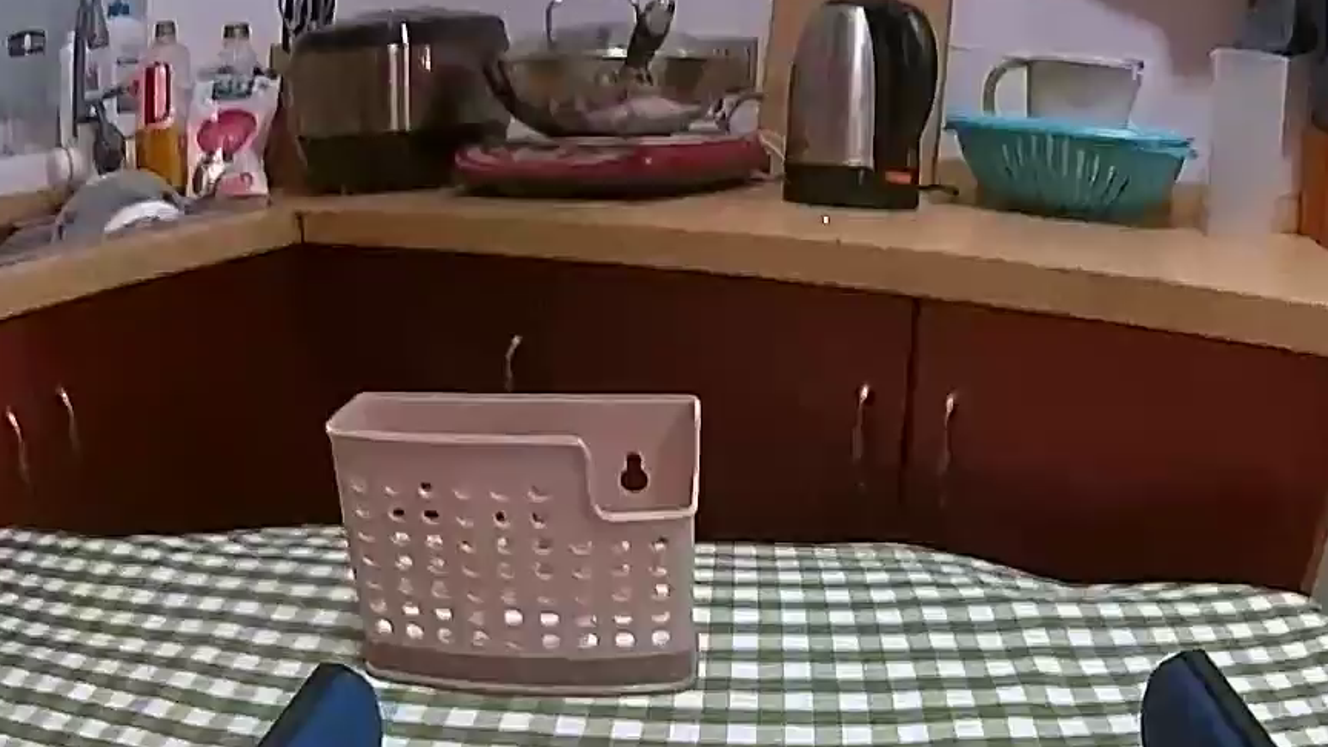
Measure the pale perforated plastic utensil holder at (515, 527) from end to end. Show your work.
Physical size: about 15.8 cm
Endpoints: (511, 692), (513, 395)
Size in pixels = sqrt((513 - 511)^2 + (692 - 395)^2) = 297 px
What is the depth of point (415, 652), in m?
0.47
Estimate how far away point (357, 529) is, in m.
0.45
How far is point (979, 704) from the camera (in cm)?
47.7
